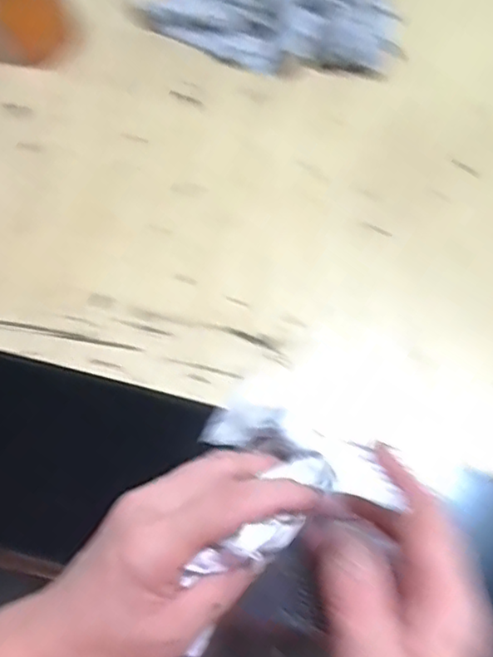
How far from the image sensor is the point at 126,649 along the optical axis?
0.27 m

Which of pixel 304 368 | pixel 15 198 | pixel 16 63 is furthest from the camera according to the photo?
pixel 16 63

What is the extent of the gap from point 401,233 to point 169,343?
21.0cm

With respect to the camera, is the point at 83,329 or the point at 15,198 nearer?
the point at 83,329

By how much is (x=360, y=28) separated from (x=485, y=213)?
0.21m

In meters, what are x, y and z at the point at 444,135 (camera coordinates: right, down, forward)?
(0.177, -0.172, 0.549)

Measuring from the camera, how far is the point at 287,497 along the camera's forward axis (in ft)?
0.93

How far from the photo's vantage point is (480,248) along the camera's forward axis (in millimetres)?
499

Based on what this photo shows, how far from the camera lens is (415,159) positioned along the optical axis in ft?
1.75

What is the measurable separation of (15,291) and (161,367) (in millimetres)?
147

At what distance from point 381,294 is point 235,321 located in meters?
0.12

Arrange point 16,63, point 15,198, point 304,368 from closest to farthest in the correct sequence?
point 304,368, point 15,198, point 16,63

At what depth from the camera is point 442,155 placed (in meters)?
0.54

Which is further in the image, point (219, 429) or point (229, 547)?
point (219, 429)

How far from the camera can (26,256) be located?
53.5cm

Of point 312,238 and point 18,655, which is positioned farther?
point 312,238

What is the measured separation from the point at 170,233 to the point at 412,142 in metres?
0.23

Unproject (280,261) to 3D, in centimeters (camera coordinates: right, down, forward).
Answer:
(2.8, -5.6, 51.1)

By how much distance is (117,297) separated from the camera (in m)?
0.52

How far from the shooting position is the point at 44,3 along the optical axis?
0.60 meters

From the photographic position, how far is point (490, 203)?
514 millimetres

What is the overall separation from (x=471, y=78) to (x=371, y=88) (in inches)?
3.81

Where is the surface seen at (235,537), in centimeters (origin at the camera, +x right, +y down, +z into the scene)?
(-0.5, 9.4, 27.1)
